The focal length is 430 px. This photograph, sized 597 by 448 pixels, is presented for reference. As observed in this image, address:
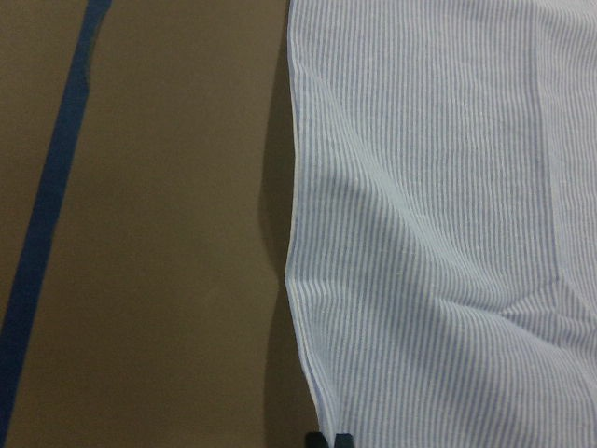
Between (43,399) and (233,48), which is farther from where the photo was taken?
(233,48)

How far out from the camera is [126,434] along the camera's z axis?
15.4cm

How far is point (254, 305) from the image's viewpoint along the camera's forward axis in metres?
0.174

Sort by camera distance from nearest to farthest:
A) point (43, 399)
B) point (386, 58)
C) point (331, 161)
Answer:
1. point (43, 399)
2. point (331, 161)
3. point (386, 58)

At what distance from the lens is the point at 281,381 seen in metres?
0.169

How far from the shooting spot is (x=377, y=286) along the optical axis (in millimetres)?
183

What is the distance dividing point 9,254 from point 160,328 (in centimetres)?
6.3

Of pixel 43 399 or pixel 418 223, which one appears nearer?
pixel 43 399

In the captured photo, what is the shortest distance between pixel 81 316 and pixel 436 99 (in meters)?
0.185

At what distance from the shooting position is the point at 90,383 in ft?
0.514

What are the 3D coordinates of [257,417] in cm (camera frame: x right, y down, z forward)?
(-1.5, 7.2, 16.4)

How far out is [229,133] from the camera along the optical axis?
0.630ft

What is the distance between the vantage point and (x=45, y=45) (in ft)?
0.614

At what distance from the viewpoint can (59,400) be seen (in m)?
0.153

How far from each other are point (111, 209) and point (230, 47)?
93mm

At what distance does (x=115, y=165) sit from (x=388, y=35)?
0.478ft

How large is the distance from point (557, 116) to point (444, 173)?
7.5cm

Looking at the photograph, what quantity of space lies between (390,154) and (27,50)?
0.166m

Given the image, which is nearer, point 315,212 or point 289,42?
point 315,212

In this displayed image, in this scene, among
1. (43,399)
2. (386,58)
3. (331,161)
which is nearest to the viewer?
(43,399)

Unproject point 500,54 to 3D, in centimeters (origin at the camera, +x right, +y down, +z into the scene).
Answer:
(10.7, -9.1, 22.9)

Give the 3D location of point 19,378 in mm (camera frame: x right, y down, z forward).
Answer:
(-99, 54, 153)

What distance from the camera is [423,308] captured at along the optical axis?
0.183m
